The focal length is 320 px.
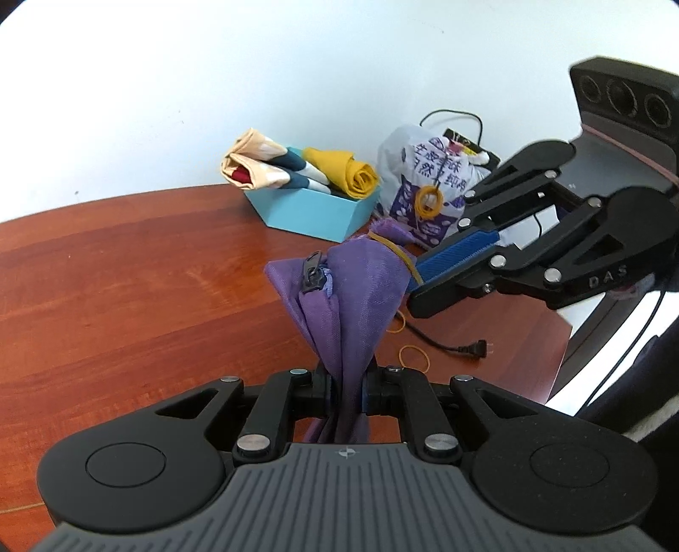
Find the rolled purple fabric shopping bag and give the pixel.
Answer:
[354,284]

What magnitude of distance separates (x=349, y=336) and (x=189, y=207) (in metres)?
0.475

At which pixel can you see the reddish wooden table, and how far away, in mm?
(127,275), 329 mm

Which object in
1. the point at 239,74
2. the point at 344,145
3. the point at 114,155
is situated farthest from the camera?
the point at 344,145

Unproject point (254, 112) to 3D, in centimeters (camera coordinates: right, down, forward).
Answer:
(-17.4, -30.8, 52.6)

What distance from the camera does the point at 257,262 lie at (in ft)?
1.425

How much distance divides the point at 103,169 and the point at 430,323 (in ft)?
1.908

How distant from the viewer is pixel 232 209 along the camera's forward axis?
20.40 inches

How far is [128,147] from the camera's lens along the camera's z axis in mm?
407

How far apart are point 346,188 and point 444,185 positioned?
0.532 feet

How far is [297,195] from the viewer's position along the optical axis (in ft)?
1.584

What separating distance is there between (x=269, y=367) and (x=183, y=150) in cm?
41.6

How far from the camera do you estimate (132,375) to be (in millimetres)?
242

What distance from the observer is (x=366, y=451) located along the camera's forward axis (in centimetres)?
6.0

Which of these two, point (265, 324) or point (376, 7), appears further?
point (376, 7)

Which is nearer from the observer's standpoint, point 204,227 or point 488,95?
point 204,227

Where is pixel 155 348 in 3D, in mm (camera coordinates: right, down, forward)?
(-191, 70, 275)

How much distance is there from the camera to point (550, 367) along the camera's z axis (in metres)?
0.470

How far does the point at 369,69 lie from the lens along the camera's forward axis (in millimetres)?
608
